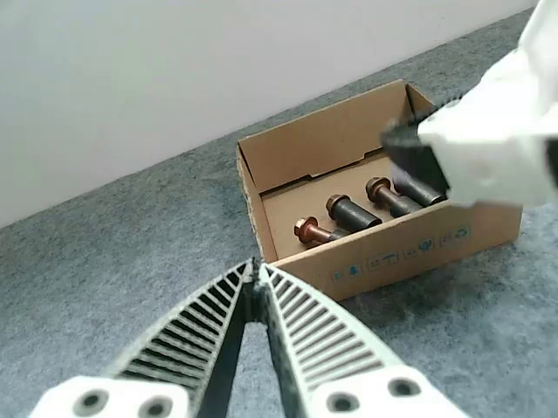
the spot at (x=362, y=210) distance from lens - 11.1 in
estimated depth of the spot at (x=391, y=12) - 17.3 in
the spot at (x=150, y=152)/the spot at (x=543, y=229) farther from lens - the spot at (x=150, y=152)
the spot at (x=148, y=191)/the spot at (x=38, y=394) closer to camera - the spot at (x=38, y=394)
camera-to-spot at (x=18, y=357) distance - 11.8 in
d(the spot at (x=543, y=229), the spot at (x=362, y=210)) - 4.4 in
